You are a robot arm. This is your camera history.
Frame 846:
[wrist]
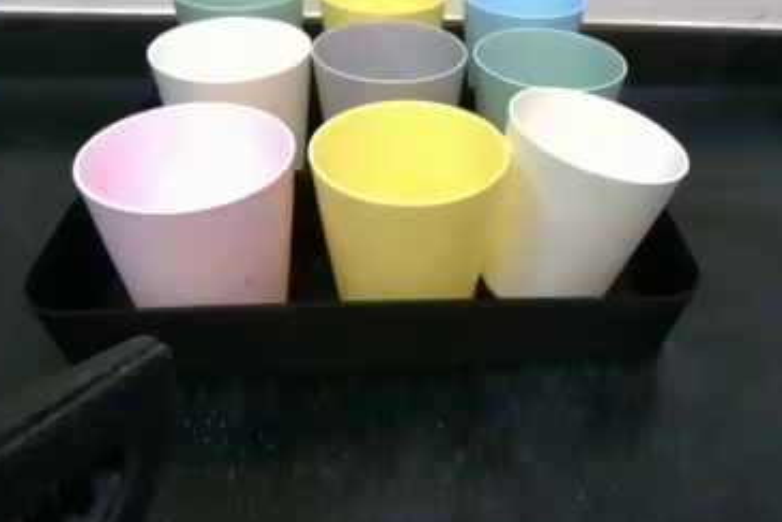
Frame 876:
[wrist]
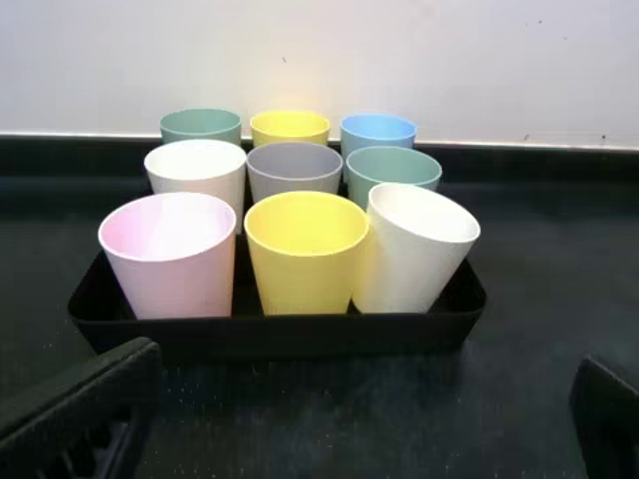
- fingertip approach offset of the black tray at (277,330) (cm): 13.6
